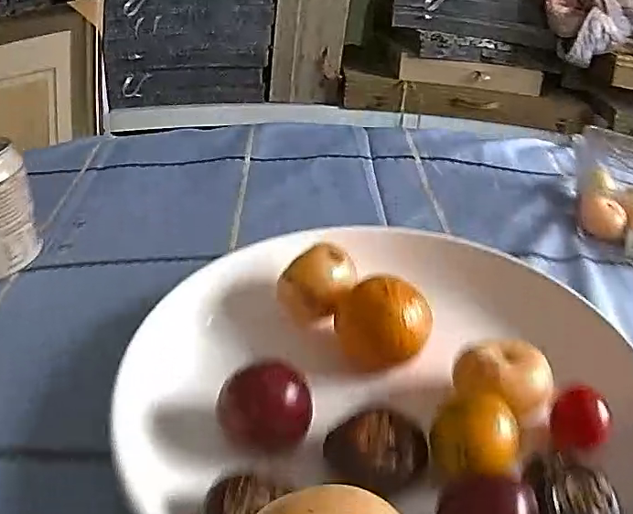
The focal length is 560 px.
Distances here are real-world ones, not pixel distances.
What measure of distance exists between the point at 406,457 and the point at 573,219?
1.085 feet

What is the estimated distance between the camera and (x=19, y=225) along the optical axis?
0.346 meters

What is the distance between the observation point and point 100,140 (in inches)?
22.07

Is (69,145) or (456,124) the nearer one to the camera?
(69,145)

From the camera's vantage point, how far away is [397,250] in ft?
1.105

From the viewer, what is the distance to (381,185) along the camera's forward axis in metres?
0.476

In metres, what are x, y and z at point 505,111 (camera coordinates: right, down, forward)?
(0.445, -0.370, 1.285)

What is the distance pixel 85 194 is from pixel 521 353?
0.377m

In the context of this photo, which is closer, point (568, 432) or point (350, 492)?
point (350, 492)

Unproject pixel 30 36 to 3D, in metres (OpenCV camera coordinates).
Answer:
(-0.624, -0.530, 1.082)

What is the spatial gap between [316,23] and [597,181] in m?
0.944

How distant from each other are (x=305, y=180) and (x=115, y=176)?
0.560 ft

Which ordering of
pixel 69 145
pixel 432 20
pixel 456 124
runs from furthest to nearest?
pixel 456 124 > pixel 432 20 > pixel 69 145

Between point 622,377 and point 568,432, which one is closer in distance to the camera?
point 568,432

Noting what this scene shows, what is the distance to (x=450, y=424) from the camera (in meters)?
0.208

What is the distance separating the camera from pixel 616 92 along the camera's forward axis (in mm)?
1180

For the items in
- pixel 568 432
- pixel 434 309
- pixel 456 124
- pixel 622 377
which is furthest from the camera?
pixel 456 124

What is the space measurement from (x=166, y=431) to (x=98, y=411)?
0.172ft

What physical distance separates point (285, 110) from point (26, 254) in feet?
3.327

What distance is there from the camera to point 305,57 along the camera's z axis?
126.8 centimetres

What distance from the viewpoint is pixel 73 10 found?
1078mm

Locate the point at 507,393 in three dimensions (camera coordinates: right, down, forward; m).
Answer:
(0.083, 0.057, 0.228)

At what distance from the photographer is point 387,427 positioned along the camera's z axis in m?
0.215
